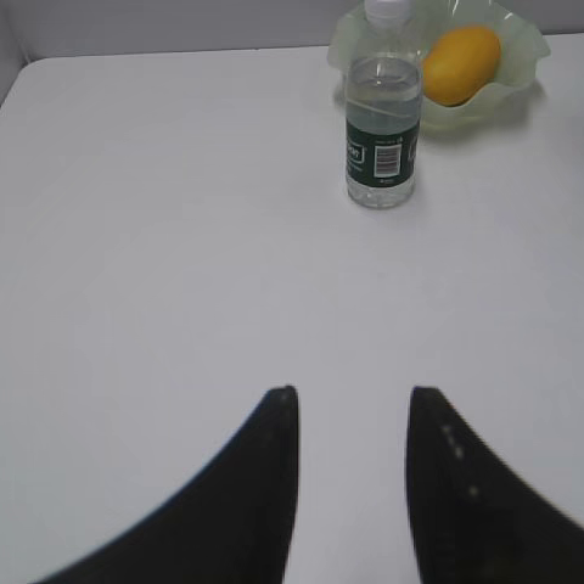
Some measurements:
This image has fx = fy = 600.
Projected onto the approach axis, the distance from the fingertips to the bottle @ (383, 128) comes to 34.3 cm.
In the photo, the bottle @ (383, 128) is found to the right of the gripper.
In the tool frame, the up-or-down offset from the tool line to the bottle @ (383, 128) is 1.5 cm up.
